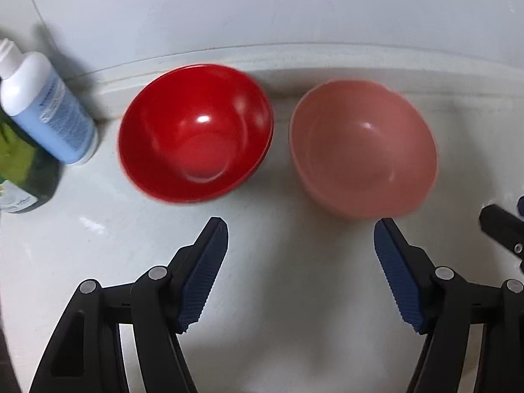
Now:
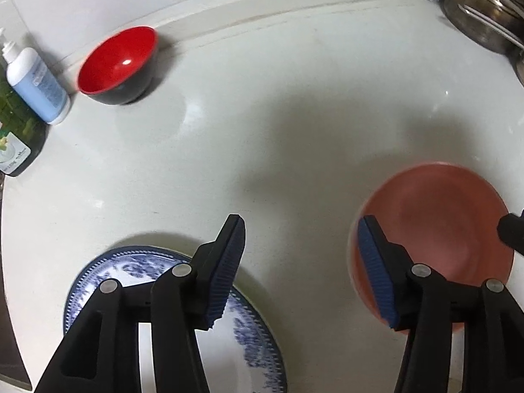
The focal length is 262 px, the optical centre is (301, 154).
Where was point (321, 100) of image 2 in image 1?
[462, 254]
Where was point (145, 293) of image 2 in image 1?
on the gripper
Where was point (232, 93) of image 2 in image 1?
hidden
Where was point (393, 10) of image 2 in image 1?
[513, 116]
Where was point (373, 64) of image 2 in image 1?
[503, 202]
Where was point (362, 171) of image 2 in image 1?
hidden
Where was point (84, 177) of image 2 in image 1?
hidden
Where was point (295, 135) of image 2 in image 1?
hidden
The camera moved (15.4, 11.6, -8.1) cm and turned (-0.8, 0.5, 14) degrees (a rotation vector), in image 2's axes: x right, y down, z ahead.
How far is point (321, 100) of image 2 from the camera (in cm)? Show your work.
In image 1: (462, 254)
Lens distortion: too large to triangulate
Depth ≈ 29.4 cm
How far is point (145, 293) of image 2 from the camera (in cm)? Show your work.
In image 1: it moves with the camera, so can't triangulate
Depth ≈ 6.8 cm
